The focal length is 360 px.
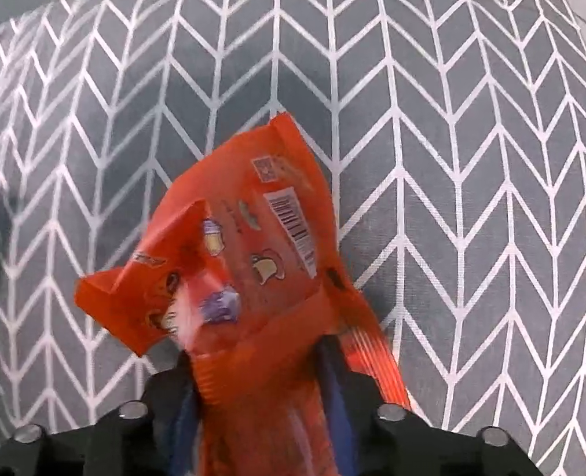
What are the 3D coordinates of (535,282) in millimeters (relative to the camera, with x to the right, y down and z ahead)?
(109, 18, 133)

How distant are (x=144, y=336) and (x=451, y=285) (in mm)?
118

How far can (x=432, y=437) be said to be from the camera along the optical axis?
0.07 m

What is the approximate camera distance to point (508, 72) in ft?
0.48

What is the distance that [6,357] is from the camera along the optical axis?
0.14 metres

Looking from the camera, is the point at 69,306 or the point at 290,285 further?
the point at 69,306

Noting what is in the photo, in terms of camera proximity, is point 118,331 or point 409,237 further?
point 409,237

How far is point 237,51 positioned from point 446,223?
0.12m

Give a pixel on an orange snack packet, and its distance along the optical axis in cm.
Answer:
[242, 286], 10.1 cm

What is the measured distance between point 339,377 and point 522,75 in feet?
0.57

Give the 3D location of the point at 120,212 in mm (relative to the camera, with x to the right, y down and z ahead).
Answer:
(-76, -12, 146)

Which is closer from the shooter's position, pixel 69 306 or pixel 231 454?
pixel 231 454

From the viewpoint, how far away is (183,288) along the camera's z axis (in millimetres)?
102

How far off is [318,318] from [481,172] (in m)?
0.10

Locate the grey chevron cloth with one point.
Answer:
(451, 171)

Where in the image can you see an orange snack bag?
[254,321]

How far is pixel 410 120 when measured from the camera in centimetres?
14.5

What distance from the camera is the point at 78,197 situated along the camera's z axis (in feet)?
0.49

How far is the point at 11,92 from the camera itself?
0.16 m

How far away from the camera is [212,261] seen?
3.96 inches
